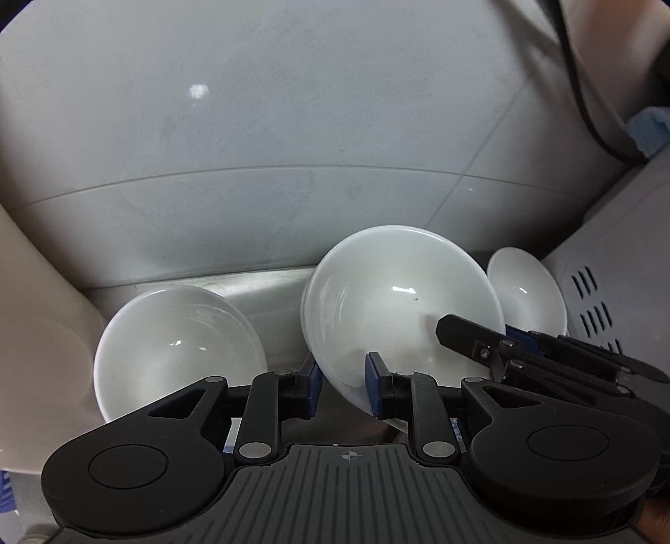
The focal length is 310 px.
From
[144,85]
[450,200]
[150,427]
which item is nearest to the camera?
[150,427]

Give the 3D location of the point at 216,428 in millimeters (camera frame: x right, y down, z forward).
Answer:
(-36, 39, 75)

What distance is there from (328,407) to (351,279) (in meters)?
0.106

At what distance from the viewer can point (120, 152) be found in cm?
10.9

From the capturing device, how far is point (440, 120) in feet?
0.492

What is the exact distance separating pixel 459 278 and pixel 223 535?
181 mm

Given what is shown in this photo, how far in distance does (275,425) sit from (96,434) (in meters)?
0.048

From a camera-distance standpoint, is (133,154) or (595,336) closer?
(133,154)

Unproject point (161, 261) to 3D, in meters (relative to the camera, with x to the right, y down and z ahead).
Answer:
(-0.134, -0.019, 0.198)

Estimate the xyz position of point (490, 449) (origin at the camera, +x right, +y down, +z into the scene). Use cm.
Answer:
(3.0, 3.4, 5.5)

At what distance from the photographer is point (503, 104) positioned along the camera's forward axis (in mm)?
143

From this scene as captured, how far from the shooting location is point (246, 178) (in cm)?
15.6

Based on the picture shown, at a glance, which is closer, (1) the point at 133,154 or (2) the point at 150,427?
(2) the point at 150,427

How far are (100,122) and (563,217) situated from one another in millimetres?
428

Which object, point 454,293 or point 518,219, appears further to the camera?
point 518,219

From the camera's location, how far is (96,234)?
14.7 cm

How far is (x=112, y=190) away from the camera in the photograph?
12.6cm

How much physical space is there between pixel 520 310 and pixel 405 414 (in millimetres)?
246

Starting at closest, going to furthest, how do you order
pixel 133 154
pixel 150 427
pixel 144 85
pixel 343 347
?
pixel 150 427, pixel 144 85, pixel 133 154, pixel 343 347

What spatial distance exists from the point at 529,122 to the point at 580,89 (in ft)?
0.151

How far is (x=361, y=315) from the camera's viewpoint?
18.6 centimetres

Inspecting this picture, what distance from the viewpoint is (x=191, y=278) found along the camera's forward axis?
0.232 meters

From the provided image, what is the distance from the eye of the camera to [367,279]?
0.189 meters
